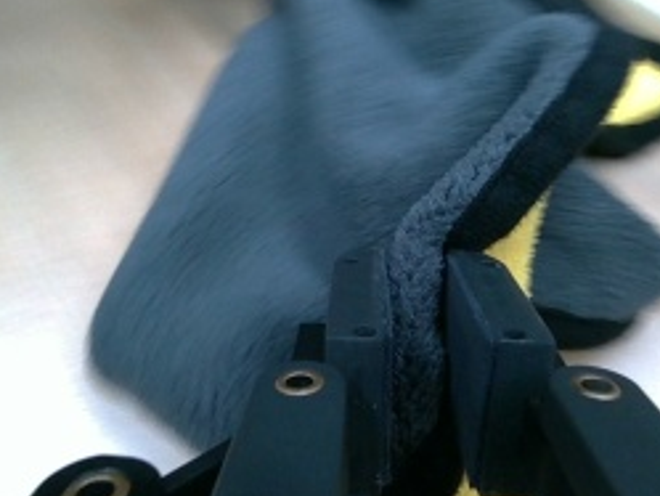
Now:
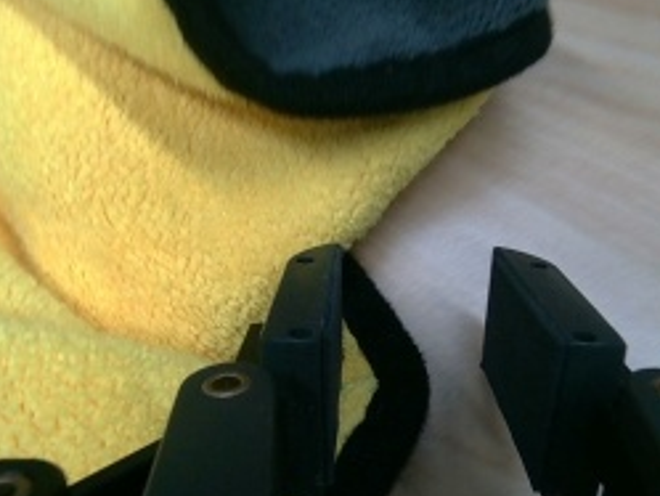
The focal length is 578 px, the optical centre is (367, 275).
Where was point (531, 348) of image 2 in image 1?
on the gripper
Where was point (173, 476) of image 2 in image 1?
on the gripper
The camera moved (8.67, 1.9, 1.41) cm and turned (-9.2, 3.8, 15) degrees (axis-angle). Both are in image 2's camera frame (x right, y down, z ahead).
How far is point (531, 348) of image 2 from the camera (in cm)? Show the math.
In image 1: it moves with the camera, so can't triangulate
Depth by eye ≈ 7.8 cm
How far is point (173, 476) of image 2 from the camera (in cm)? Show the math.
In image 1: it moves with the camera, so can't triangulate
Depth by eye ≈ 5.7 cm
